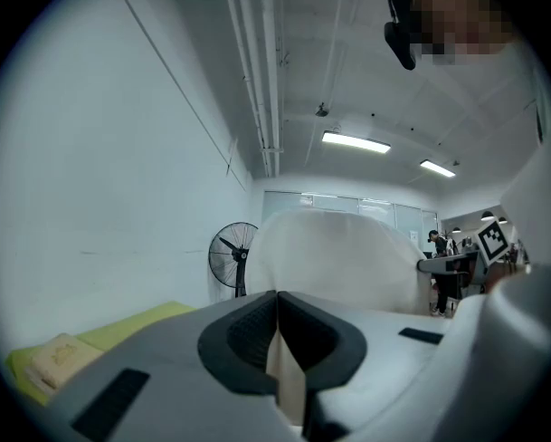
> Report the depth value at pixel [349, 187]. Answer in m.
3.00 metres
> Of pixel [296, 113] and pixel [180, 202], which has the smaller depth?
pixel [180, 202]
> For this image, is pixel [365, 192] less than 1 metre away from the camera? (Y/N)
N
